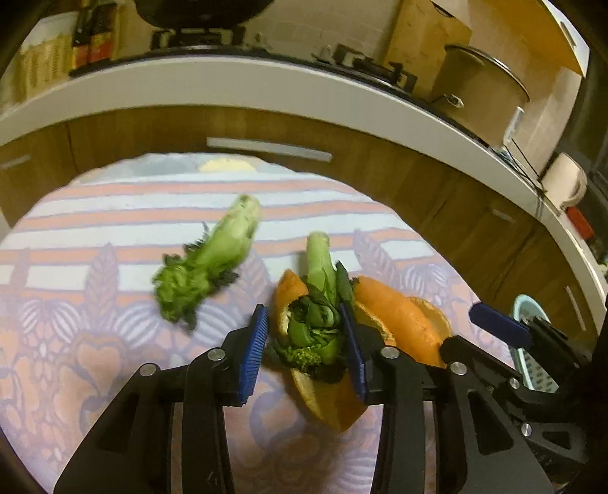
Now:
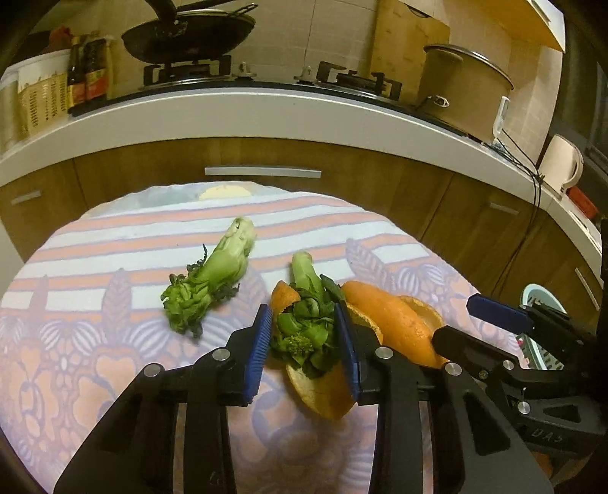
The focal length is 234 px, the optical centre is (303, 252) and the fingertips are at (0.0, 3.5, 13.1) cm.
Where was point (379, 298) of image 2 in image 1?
[391, 299]
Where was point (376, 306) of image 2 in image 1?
[387, 307]
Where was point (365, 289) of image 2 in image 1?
[377, 287]
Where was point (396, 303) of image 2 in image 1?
[407, 306]
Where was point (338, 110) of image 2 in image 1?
[353, 93]
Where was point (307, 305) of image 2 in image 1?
[322, 314]
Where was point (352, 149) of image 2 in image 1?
[363, 135]
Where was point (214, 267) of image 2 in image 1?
[214, 250]
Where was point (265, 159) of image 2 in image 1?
[272, 135]
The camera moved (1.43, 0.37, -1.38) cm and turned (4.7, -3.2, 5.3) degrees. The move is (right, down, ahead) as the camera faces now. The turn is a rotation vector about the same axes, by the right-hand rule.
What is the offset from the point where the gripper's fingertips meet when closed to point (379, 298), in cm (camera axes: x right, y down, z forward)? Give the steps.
Same point in image 1: (391, 299)
Lens distortion: small
Corrected for the turn = (391, 299) rotated by (-4.7, 3.2, -5.3) degrees = (413, 311)
Shift in x = 413 - 379 = 34 px
Pixels from centre = 413 - 303 = 110 px
Depth = (focal length · move right - pixels from centre · move ahead) / shift = (234 · 1.43 - 110 · (-1.38)) / 34 = (334.62 - (-151.8)) / 34 = 486.42 / 34 = 14.3 cm
Right of the camera ≈ 4.9 cm
Down from the camera ≈ 3.0 cm
Offset = (right, down, depth) - fingertips = (4.9, 3.0, 14.3) - (0.0, 3.5, 13.1) = (4.9, -0.5, 1.2) cm
Is that point where the fingertips would close? maybe
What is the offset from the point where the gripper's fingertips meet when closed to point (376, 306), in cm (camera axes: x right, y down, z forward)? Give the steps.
Same point in image 1: (387, 307)
Lens distortion: small
Corrected for the turn = (387, 307) rotated by (-4.7, 3.2, -5.3) degrees = (410, 320)
Shift in x = 410 - 376 = 34 px
Pixels from centre = 410 - 303 = 107 px
Depth = (focal length · move right - pixels from centre · move ahead) / shift = (234 · 1.43 - 107 · (-1.38)) / 34 = (334.62 - (-147.66)) / 34 = 482.28 / 34 = 14.2 cm
Right of the camera ≈ 4.7 cm
Down from the camera ≈ 3.5 cm
Offset = (right, down, depth) - fingertips = (4.7, 3.5, 14.2) - (0.0, 3.5, 13.1) = (4.7, 0.0, 1.1) cm
Is that point where the fingertips would close? maybe
